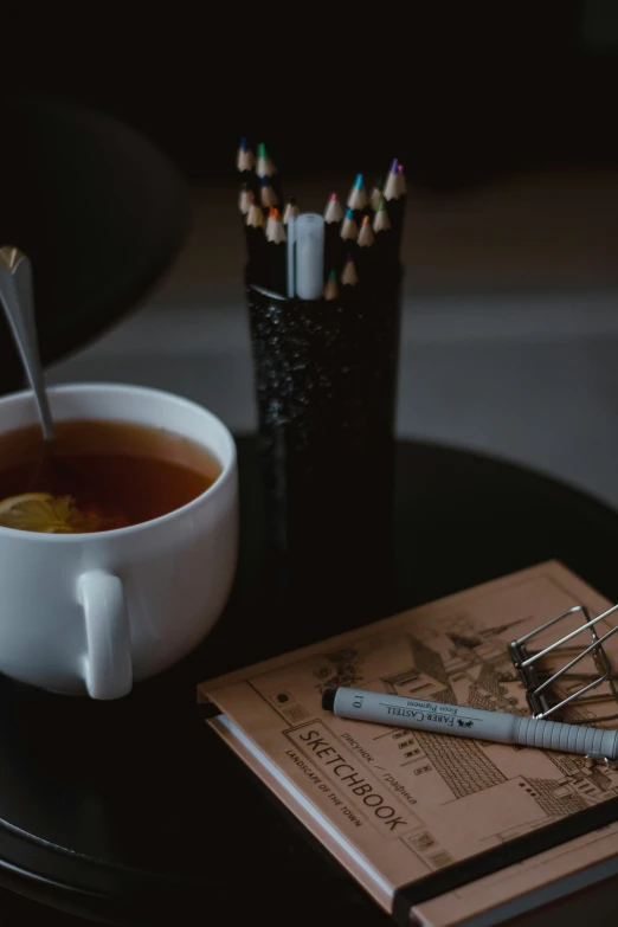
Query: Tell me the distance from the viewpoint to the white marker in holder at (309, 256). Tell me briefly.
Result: It's roughly 53.7 cm from the lens.
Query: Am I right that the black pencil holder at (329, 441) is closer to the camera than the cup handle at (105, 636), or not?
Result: no
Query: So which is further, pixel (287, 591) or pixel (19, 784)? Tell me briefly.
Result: The more distant is pixel (287, 591).
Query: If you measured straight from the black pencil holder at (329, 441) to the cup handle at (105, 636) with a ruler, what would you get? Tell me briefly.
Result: Just about 12.1 cm.
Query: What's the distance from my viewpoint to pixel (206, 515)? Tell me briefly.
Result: Maybe 50.9 cm.
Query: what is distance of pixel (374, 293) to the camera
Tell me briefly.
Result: Roughly 55.1 cm from the viewpoint.
